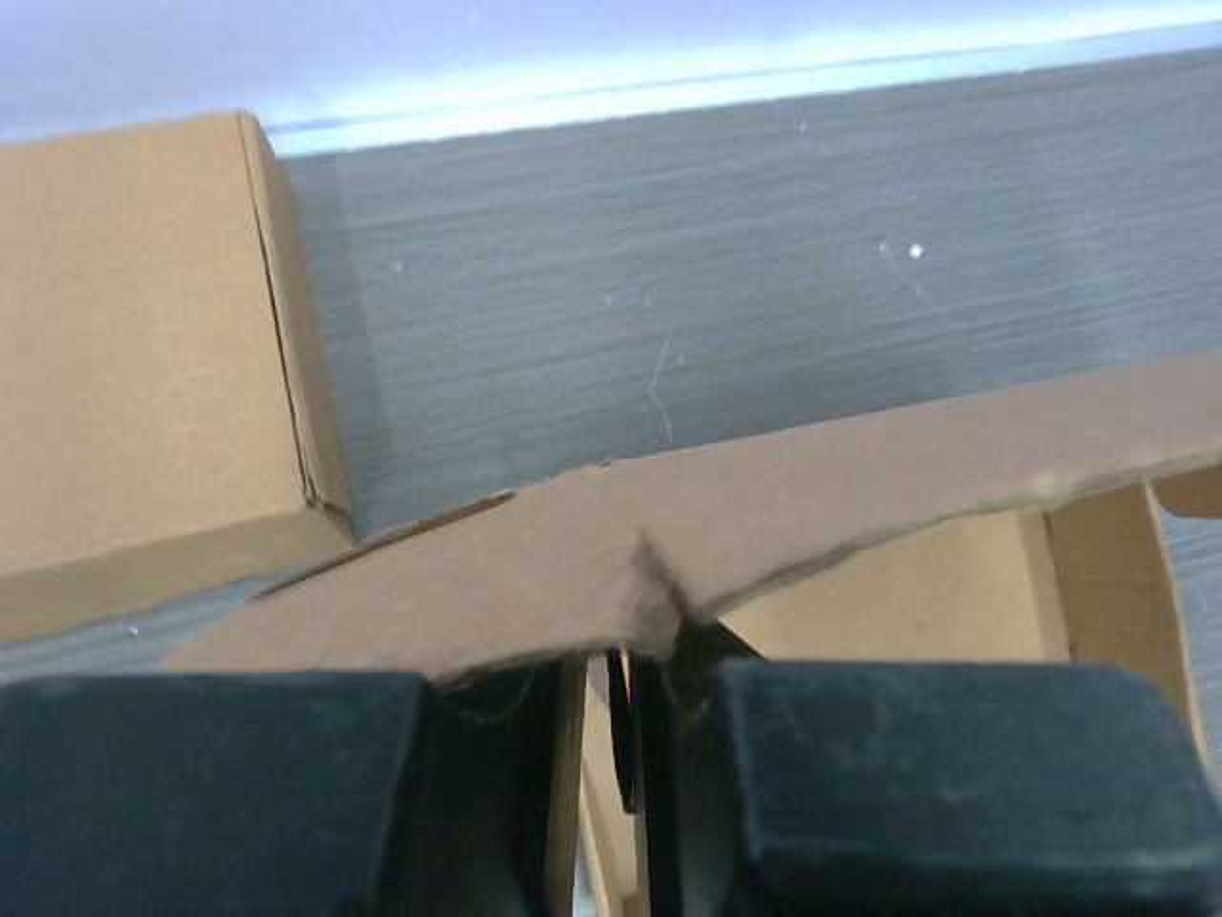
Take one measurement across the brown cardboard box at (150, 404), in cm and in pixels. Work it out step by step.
Real size ≈ 20.0 cm
Endpoints: (110, 132), (178, 593)
Size in the image = √((178 - 110)² + (593 - 132)²) = 466 px
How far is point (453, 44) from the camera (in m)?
0.373
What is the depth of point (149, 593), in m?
0.325
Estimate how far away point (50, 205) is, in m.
0.307
